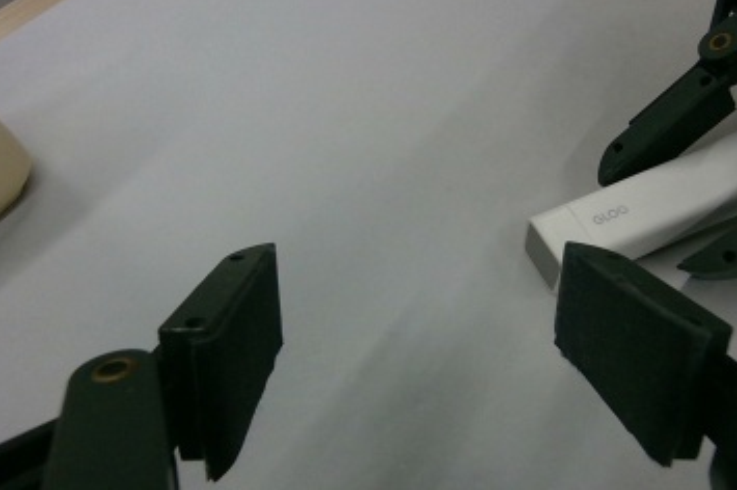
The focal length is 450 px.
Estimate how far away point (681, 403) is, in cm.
6.5
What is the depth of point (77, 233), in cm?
18.2
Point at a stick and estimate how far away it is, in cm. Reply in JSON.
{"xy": [659, 204], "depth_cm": 13.0}
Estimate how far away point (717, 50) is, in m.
0.128
